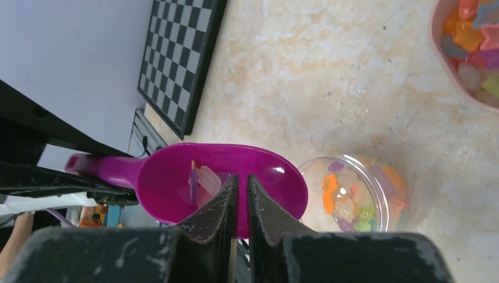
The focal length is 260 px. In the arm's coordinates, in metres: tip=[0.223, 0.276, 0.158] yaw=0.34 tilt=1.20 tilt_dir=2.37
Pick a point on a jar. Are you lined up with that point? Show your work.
Jar: pixel (359, 203)
Where the gripper would land, going straight down: (281, 178)
Error right in the picture ≈ 0.007 m
Error up in the picture ≈ -0.023 m
Picture right, in the arm's axes = (cos(yaw), sin(yaw)) = (cos(0.34), sin(0.34)) = (0.943, 0.333)
Picture up, in the arm's axes = (-sin(yaw), cos(yaw)) = (-0.333, 0.943)
Move = error right × picture right + error up × picture up = 0.007 × (0.943, 0.333) + (-0.023) × (-0.333, 0.943) = (0.014, -0.019) m
Target = tip + move = (0.223, 0.276) + (0.014, -0.019) = (0.237, 0.257) m
Distance to move = √(0.014² + (-0.019)²) = 0.024 m
Lined up (within 0.02 m)? 0.024 ≥ 0.02, so no
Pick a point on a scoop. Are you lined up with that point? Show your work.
Scoop: pixel (155, 175)
Where the gripper would land, going straight down: (281, 178)
Error right in the picture ≈ -0.071 m
Error up in the picture ≈ 0.002 m
Picture right, in the arm's axes = (cos(yaw), sin(yaw)) = (cos(0.34), sin(0.34)) = (0.943, 0.333)
Picture up, in the arm's axes = (-sin(yaw), cos(yaw)) = (-0.333, 0.943)
Move = error right × picture right + error up × picture up = -0.071 × (0.943, 0.333) + 0.002 × (-0.333, 0.943) = (-0.068, -0.022) m
Target = tip + move = (0.223, 0.276) + (-0.068, -0.022) = (0.155, 0.254) m
Distance to move = √((-0.068)² + (-0.022)²) = 0.071 m
Lined up (within 0.02 m)? 0.071 ≥ 0.02, so no
